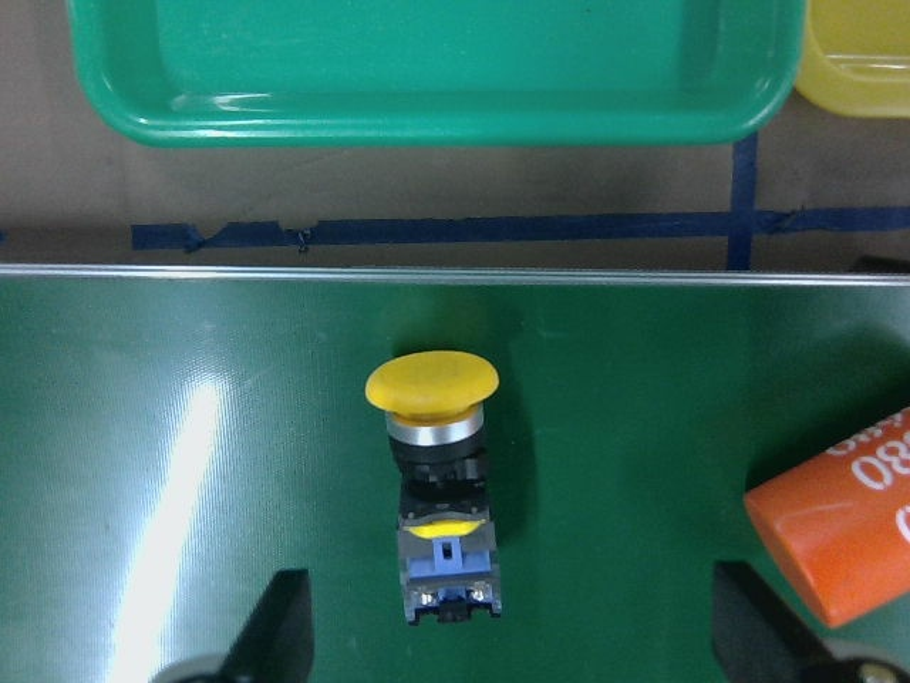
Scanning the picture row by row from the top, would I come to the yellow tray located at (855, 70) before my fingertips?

yes

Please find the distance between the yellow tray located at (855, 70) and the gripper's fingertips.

22.1 centimetres

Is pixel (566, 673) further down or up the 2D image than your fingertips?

down

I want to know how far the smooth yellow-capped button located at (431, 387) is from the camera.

19.7 centimetres

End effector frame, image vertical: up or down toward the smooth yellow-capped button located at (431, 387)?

up

